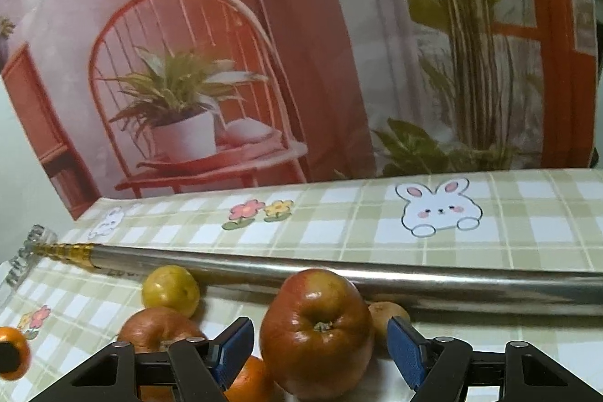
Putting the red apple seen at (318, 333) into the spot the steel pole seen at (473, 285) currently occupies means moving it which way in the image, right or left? right
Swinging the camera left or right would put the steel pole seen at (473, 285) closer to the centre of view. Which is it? right
